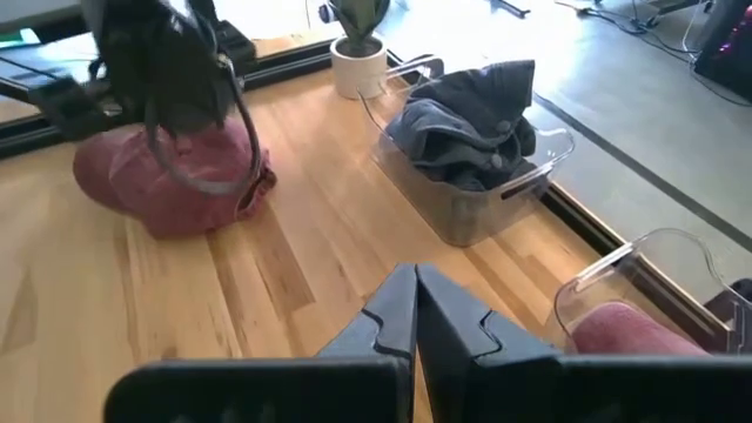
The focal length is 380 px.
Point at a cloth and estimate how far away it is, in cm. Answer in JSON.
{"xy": [461, 131], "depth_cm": 40.8}
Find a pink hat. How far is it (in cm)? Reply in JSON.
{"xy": [123, 180], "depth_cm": 44.4}
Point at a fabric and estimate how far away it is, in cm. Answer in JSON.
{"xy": [617, 330], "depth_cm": 33.3}
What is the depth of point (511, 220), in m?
0.47
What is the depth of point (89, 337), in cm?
39.0
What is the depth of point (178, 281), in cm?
43.4
